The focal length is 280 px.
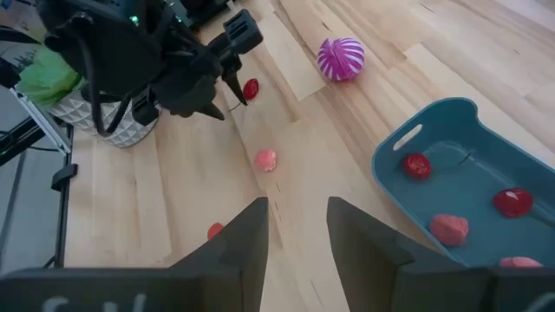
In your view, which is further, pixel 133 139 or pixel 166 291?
pixel 133 139

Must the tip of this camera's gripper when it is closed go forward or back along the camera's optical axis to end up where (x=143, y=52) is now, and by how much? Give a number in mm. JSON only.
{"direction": "forward", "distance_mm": 101}

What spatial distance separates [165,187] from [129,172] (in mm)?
92

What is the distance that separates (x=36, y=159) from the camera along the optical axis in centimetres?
230.8

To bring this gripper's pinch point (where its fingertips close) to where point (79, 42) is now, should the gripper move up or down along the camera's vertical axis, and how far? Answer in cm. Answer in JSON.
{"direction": "up", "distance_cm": 9.9}

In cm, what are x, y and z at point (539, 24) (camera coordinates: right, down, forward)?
(27.8, -14.0, 29.4)

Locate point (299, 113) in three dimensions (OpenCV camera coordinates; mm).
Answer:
(32, -59, 369)

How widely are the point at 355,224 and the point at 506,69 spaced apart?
1.048ft

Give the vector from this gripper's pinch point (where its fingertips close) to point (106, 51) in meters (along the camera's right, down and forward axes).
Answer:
(-0.134, -0.096, 0.094)

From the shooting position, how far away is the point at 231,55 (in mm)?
308

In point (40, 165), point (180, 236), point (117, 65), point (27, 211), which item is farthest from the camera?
point (40, 165)

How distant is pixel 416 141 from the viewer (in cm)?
26.3

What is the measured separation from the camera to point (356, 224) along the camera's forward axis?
0.261ft

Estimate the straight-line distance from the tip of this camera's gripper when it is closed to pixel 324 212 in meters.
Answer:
0.198

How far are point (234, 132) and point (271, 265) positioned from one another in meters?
0.191

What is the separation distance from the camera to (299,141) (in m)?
0.350

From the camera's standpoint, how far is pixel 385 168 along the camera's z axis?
26.0cm

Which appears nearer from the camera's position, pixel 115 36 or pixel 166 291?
pixel 166 291

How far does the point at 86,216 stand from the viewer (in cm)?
45.2

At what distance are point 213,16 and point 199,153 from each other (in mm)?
311

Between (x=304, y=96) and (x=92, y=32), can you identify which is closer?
(x=92, y=32)

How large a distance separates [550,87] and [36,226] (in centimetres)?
255.6

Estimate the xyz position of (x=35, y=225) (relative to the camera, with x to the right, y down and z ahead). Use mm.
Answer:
(-1653, 466, 1915)

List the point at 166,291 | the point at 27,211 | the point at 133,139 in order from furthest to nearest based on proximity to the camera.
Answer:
the point at 27,211
the point at 133,139
the point at 166,291

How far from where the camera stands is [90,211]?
45.2 centimetres

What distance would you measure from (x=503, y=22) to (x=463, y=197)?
213 millimetres

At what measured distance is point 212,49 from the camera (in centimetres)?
30.8
